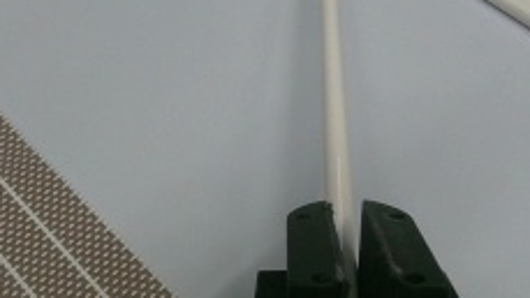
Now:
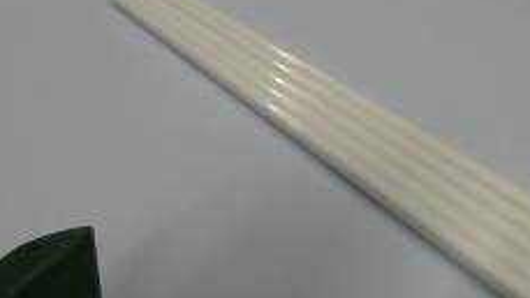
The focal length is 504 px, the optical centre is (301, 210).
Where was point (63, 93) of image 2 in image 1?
[341, 7]
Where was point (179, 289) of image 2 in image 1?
[484, 172]
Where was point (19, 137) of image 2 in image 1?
[314, 43]
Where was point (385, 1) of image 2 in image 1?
out of view
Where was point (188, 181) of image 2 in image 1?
[469, 83]
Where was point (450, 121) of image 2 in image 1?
out of view
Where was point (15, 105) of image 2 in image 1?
[302, 16]
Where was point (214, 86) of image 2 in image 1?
[471, 3]
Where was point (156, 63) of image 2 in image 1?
out of view
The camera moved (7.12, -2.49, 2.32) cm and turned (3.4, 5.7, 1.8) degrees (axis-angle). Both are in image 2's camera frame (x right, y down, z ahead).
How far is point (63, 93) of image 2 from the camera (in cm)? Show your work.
Match in image 1: (341, 7)
Lens distortion: small
With the camera's turn undone = (341, 7) rotated by (-3.4, -5.7, -1.8) degrees = (285, 41)
Parallax in x = 285 - 63 = 222 px
Pixels from centre = 285 - 301 = -16 px
Depth = (focal length * move right - pixels from centre * move ahead) / parallax = (504 * 7.12 - (-16) * 2.32) / 222 = (3588.48 - (-37.12)) / 222 = 3625.6 / 222 = 16.3 cm
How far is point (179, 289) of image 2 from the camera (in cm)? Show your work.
Match in image 1: (484, 172)
Lens distortion: small
With the camera's turn undone = (484, 172) rotated by (-3.4, -5.7, -1.8) degrees = (428, 198)
Parallax in x = 428 - 179 = 249 px
Pixels from centre = 428 - 301 = 127 px
Depth = (focal length * move right - pixels from centre * move ahead) / parallax = (504 * 7.12 - 127 * 2.32) / 249 = (3588.48 - 294.64) / 249 = 3293.84 / 249 = 13.2 cm
